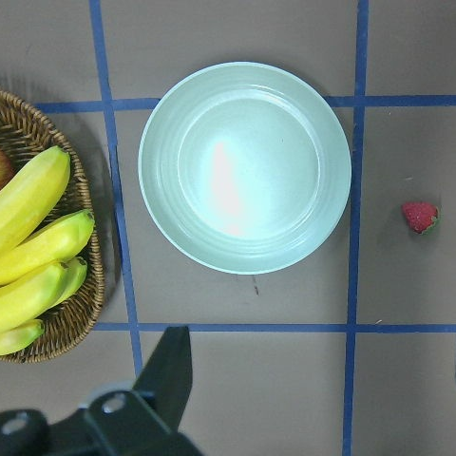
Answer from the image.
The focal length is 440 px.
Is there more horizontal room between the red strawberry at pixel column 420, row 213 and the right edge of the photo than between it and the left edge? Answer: No.
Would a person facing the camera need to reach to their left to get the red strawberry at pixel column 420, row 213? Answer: Yes.
